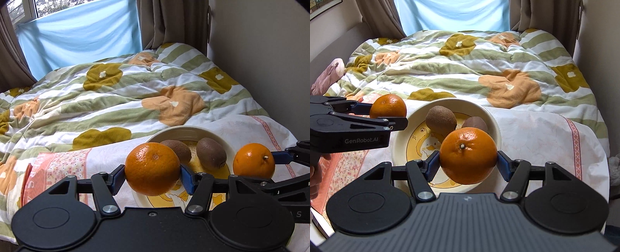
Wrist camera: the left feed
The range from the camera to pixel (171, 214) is 0.060 metres.
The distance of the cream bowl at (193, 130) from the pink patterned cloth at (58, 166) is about 0.312 metres.
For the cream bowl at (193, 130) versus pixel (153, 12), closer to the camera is the cream bowl at (193, 130).
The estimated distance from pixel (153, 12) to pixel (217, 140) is 1.060 metres.
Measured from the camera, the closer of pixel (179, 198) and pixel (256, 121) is pixel (179, 198).
